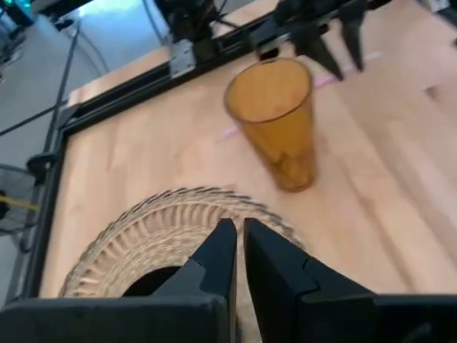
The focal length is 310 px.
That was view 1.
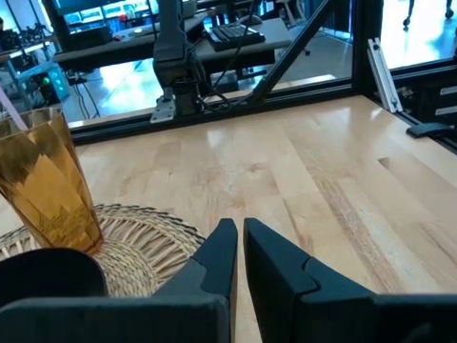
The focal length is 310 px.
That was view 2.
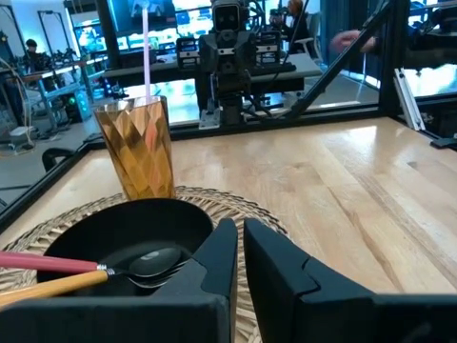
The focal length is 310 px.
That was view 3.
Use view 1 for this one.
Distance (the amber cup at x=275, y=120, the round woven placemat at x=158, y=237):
251mm
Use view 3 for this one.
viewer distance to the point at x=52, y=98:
4555mm
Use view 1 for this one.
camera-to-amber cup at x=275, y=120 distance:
295mm
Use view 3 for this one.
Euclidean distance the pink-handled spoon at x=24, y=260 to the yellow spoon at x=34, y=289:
30mm
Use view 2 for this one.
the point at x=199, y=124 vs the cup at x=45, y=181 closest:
the cup at x=45, y=181
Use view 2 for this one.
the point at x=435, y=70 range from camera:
638mm
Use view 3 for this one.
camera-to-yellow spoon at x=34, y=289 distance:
232mm
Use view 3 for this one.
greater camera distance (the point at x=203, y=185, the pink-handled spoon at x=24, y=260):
the point at x=203, y=185
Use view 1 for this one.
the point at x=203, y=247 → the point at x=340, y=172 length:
356mm
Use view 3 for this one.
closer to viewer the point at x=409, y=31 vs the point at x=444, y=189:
the point at x=444, y=189
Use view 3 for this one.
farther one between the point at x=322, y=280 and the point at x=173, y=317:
the point at x=322, y=280
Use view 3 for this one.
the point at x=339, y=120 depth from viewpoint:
741mm
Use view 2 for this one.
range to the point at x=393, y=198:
357mm
